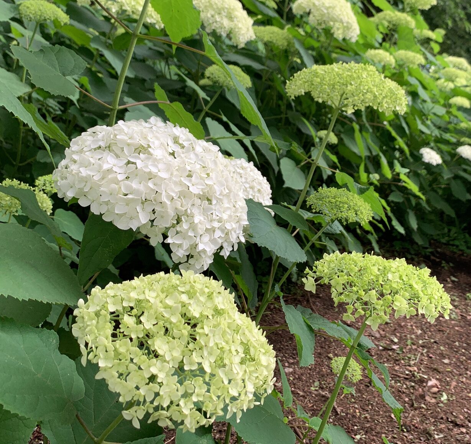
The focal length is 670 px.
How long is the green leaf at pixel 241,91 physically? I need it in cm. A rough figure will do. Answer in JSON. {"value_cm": 14}
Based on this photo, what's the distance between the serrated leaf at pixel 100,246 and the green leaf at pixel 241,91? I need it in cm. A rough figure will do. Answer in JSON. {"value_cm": 21}
